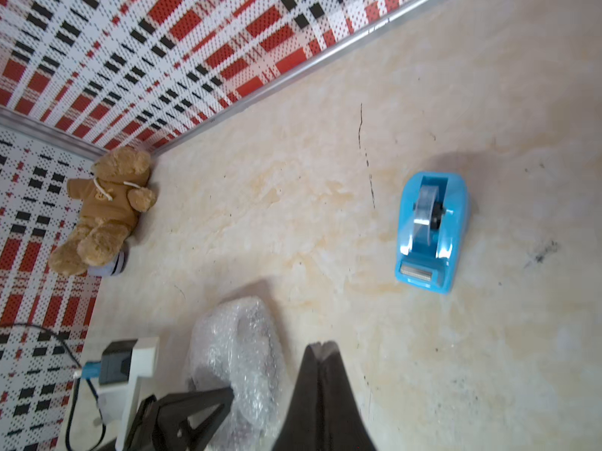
Which object, the bubble wrap or the brown teddy bear, has more distance to the camera?
A: the bubble wrap
B: the brown teddy bear
Answer: B
